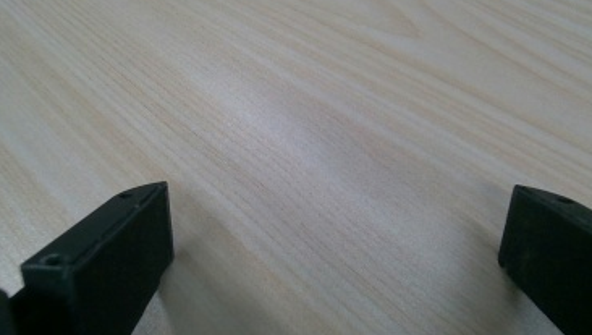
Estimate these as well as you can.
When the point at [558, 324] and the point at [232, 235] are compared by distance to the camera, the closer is the point at [558, 324].
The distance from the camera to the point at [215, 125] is 0.119 m.
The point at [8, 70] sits 0.132 m from the camera.
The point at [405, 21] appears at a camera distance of 0.141 m.
